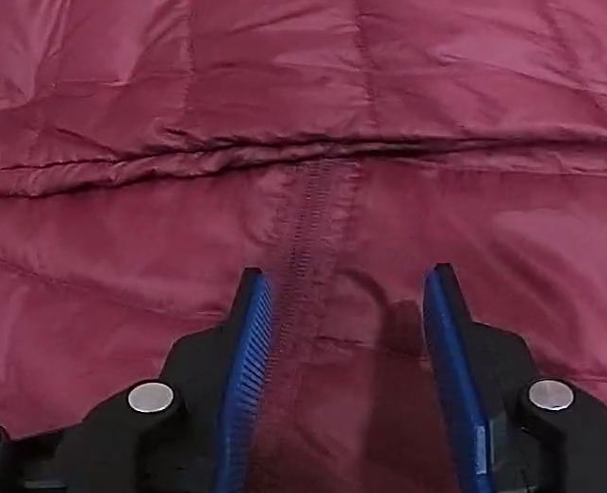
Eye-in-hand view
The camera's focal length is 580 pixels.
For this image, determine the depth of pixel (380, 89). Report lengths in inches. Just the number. 7.1
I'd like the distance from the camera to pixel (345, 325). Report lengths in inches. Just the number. 5.9
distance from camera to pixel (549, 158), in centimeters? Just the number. 15.5
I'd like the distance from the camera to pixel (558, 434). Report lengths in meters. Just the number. 0.072
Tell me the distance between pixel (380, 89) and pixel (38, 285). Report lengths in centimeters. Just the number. 12.4
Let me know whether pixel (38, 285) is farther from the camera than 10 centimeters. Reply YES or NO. YES
